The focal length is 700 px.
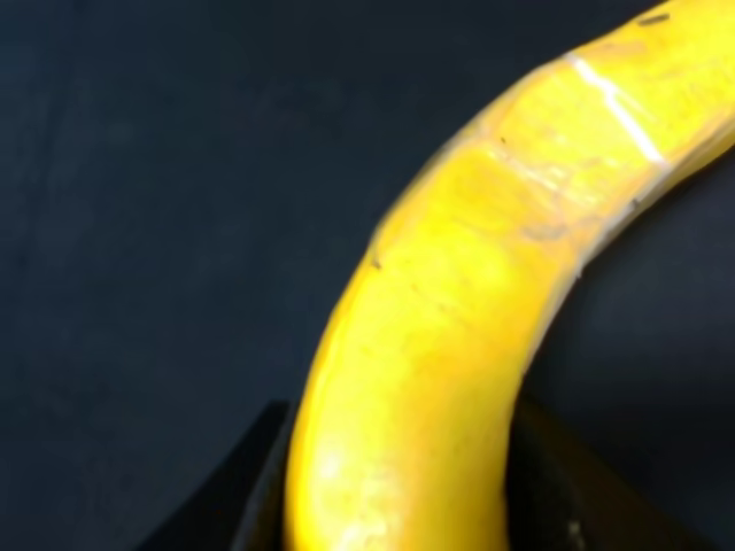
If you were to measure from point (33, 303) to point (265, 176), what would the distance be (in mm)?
55

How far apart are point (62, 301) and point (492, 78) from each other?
105mm

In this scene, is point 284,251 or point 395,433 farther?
point 284,251

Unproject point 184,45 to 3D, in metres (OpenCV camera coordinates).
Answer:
(-0.039, -0.048, 0.149)

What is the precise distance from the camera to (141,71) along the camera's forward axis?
14.8 cm

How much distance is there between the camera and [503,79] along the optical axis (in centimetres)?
15.9

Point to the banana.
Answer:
(459, 321)

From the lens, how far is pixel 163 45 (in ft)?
0.488

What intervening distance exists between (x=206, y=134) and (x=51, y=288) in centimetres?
4.6

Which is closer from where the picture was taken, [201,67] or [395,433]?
[395,433]

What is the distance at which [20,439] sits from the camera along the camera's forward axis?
145 millimetres

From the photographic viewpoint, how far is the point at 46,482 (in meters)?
0.146

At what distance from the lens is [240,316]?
15.0 cm

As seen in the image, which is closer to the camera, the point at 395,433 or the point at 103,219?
the point at 395,433

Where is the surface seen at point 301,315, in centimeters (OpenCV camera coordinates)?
(-1.4, 0.9, 15.2)

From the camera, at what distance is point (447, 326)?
0.292 ft

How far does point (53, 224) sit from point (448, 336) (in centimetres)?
9.8

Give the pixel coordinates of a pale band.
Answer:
(610,103)

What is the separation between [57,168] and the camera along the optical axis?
0.484ft
